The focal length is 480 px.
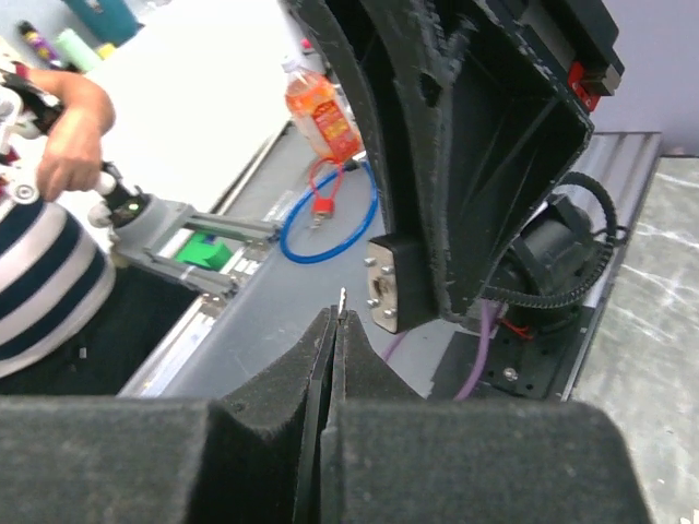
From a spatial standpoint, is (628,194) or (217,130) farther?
(217,130)

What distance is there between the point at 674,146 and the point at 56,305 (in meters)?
1.050

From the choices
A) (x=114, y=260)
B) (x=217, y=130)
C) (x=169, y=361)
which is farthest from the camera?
(x=217, y=130)

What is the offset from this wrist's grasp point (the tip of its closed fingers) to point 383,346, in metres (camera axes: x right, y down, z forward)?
(0.044, 0.082, 0.413)

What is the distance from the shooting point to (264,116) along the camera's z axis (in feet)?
9.808

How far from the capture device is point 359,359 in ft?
0.327

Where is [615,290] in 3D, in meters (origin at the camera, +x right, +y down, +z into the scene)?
(0.274, 0.030, 0.482)

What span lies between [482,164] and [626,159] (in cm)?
53.7

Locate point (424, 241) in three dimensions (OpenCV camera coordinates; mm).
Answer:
(25, -7, 157)

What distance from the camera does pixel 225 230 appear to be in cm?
87.9

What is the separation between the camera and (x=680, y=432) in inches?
14.85

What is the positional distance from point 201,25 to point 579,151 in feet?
9.406

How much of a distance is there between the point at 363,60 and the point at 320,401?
11.1cm

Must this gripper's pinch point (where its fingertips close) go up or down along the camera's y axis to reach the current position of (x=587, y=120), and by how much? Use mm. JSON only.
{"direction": "up", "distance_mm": 64}

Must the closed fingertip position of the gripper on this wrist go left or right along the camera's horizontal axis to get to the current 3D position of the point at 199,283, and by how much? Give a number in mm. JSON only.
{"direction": "left", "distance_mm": 249}

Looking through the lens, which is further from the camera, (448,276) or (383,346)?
(383,346)

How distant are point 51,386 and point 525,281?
0.921m

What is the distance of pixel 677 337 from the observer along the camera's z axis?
42.5 centimetres

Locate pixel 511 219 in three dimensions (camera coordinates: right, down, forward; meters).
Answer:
(0.057, -0.015, 0.167)

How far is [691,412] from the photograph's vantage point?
382 millimetres

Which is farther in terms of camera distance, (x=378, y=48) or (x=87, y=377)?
(x=87, y=377)

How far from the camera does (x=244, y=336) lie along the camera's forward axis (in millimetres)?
688

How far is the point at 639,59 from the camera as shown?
534 millimetres

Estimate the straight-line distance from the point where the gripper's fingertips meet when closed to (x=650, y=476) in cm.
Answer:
35.8

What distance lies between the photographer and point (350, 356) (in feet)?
0.332

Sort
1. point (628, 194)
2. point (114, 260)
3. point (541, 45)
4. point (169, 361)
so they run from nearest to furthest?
1. point (541, 45)
2. point (628, 194)
3. point (169, 361)
4. point (114, 260)

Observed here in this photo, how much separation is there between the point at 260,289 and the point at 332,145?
28.8cm
